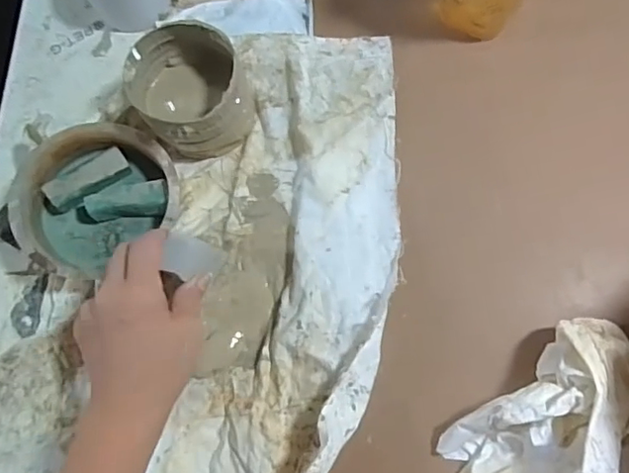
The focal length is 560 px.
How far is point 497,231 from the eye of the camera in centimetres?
45.8

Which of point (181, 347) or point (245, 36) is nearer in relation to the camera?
point (181, 347)

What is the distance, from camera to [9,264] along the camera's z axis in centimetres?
49.5

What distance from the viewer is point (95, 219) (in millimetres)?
474

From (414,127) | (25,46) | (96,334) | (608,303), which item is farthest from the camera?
(25,46)

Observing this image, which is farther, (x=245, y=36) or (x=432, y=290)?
(x=245, y=36)

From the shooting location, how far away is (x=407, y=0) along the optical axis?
0.511m

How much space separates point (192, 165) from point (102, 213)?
8.4cm

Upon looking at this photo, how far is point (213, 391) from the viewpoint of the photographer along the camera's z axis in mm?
447

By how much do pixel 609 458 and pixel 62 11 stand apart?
608 mm

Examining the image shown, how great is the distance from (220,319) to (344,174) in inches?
6.17

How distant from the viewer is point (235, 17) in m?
0.532

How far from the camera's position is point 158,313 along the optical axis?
38.5 centimetres

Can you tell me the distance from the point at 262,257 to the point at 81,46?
0.282 meters

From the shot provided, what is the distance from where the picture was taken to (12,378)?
1.506ft

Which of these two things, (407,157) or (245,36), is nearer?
(407,157)

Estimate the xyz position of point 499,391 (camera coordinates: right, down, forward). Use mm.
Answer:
(140, 115, 411)

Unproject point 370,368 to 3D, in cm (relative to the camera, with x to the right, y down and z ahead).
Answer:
(4.2, 9.5, 40.5)

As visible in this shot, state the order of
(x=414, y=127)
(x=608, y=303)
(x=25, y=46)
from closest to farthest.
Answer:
(x=608, y=303), (x=414, y=127), (x=25, y=46)

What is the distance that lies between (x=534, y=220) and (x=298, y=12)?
0.960 feet

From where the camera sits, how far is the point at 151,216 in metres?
0.484

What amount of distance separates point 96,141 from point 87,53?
4.76 inches

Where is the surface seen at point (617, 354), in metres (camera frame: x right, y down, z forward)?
(0.195, 0.075, 0.346)
